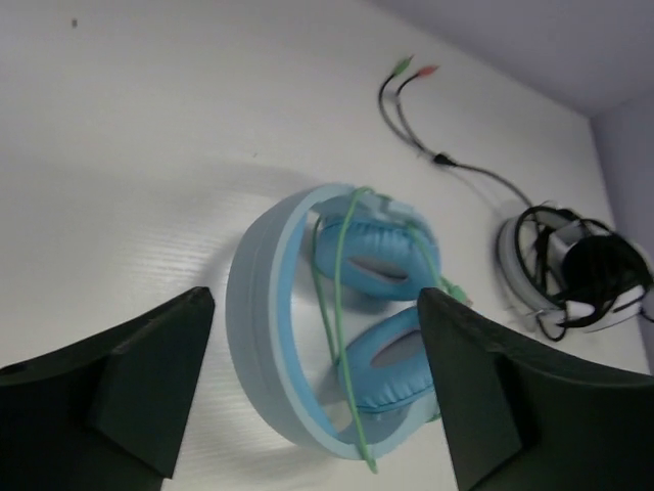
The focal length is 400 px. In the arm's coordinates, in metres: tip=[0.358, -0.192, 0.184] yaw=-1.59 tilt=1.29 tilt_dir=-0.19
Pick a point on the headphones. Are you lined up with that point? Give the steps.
Headphones: pixel (375, 246)
Spot straight below the gripper: (246, 324)
Gap right in the image ≈ 0.098 m
Gap up in the image ≈ 0.067 m
Image right, in the arm's axes = (cos(yaw), sin(yaw)) = (cos(-1.59), sin(-1.59)) = (-0.019, -1.000)
Image up, in the arm's axes = (-sin(yaw), cos(yaw)) = (1.000, -0.019)
Move = gap right · image right + gap up · image up = 0.098 · (-0.019, -1.000) + 0.067 · (1.000, -0.019) = (0.065, -0.099) m
Goal = tip + move = (0.358, -0.192) + (0.065, -0.099) = (0.423, -0.291) m
Distance to move = √(0.065² + (-0.099)²) = 0.118 m
Lined up (within 0.02 m)? 0.118 ≥ 0.02, so no
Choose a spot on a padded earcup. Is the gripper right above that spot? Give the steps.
Padded earcup: pixel (389, 388)
Spot straight below the gripper: (246, 324)
Gap right in the image ≈ 0.115 m
Gap up in the image ≈ -0.030 m
Image right, in the arm's axes = (cos(yaw), sin(yaw)) = (cos(-1.59), sin(-1.59)) = (-0.019, -1.000)
Image up, in the arm's axes = (-sin(yaw), cos(yaw)) = (1.000, -0.019)
Move = gap right · image right + gap up · image up = 0.115 · (-0.019, -1.000) + (-0.030) · (1.000, -0.019) = (-0.032, -0.114) m
Goal = tip + move = (0.358, -0.192) + (-0.032, -0.114) = (0.326, -0.306) m
Distance to move = √((-0.032)² + (-0.114)²) = 0.118 m
Lined up (within 0.02 m)? 0.118 ≥ 0.02, so no
